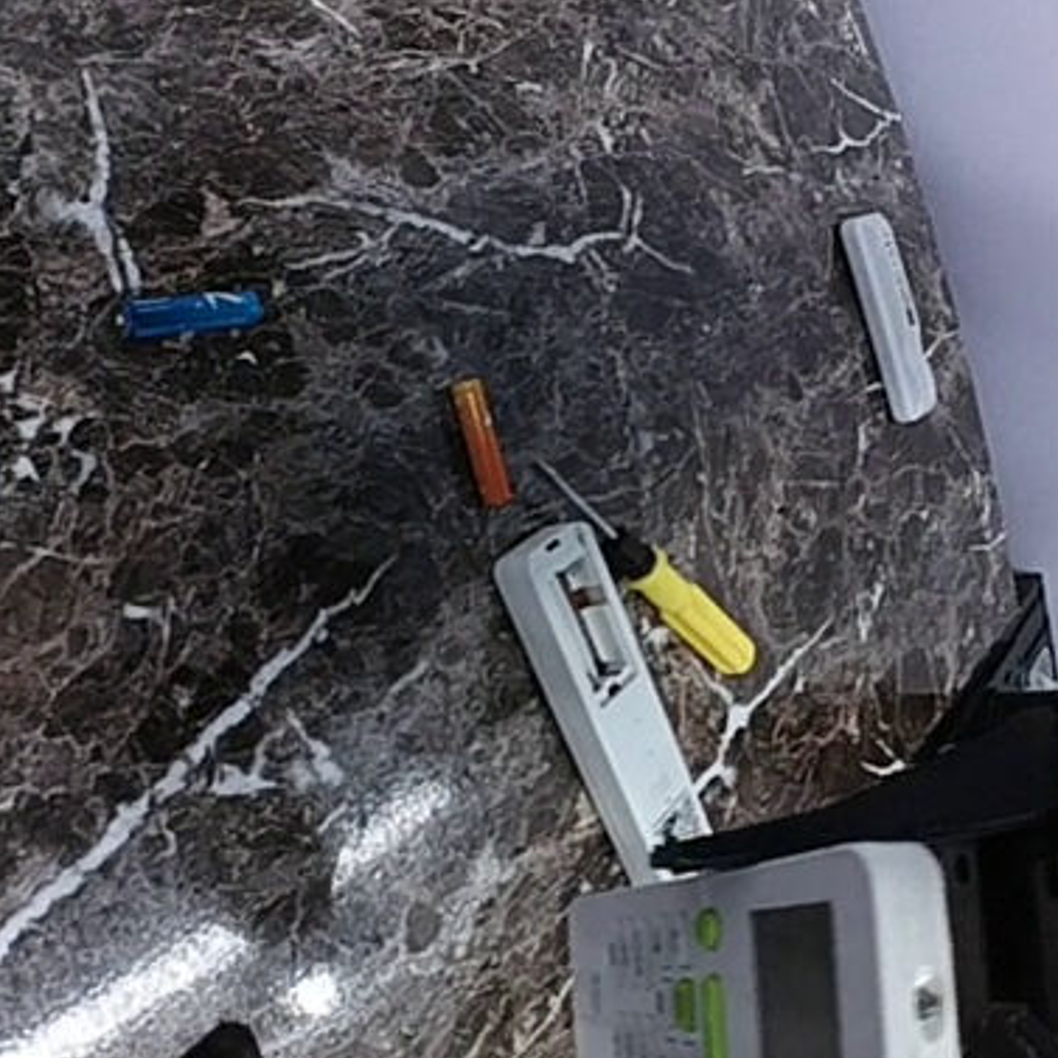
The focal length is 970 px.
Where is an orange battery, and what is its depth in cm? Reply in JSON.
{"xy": [470, 394], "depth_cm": 31.8}
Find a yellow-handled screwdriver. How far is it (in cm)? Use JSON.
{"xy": [688, 610], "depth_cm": 38.8}
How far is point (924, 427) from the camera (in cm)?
62.3
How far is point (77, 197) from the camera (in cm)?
22.5
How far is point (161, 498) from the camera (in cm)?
24.3
